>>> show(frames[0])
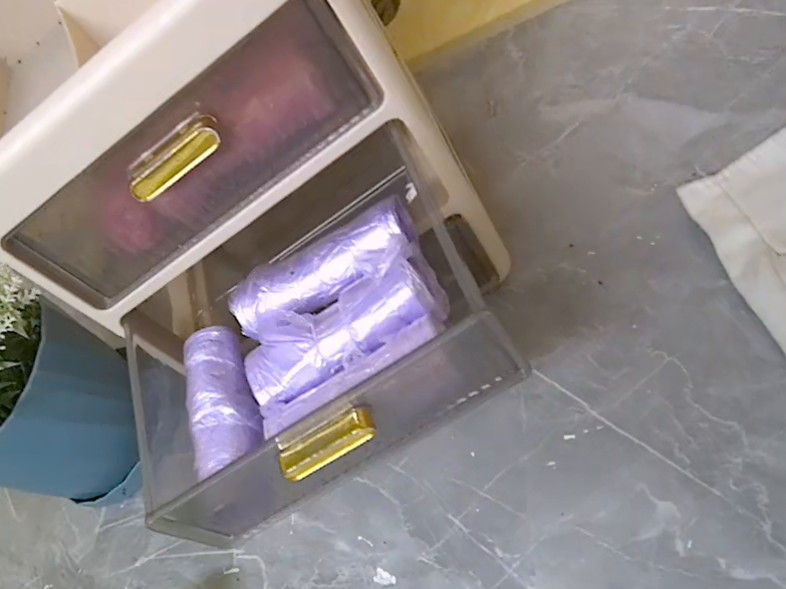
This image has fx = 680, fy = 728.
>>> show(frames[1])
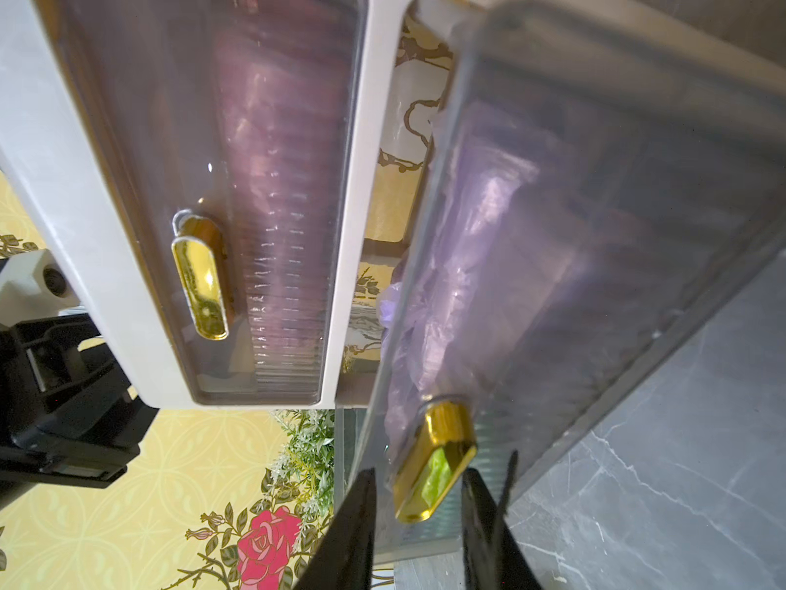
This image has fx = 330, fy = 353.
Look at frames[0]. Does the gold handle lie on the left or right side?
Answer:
left
